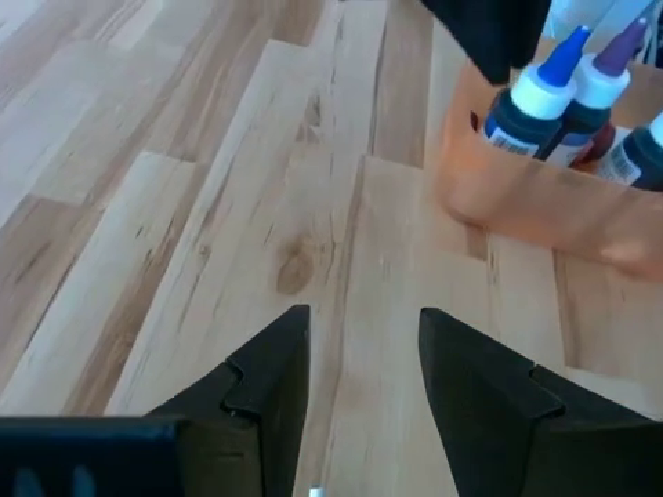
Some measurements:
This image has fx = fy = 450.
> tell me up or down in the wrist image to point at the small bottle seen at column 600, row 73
Up.
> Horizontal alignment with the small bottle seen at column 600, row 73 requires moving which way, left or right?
Right.
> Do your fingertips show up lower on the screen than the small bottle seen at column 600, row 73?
Yes.
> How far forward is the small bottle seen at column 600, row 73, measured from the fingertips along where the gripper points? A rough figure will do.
139 millimeters.
